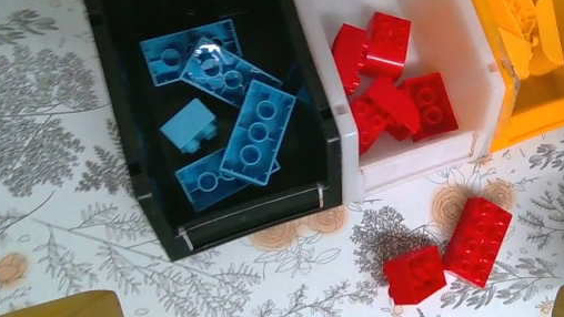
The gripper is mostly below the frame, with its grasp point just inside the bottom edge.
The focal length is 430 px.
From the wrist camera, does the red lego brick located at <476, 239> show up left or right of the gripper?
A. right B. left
A
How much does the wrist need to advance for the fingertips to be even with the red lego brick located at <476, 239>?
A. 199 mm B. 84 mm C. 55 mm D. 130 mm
A
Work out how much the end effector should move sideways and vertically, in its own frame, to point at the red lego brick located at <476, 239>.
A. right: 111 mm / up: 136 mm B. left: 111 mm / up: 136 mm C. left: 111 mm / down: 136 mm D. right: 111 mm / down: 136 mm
D
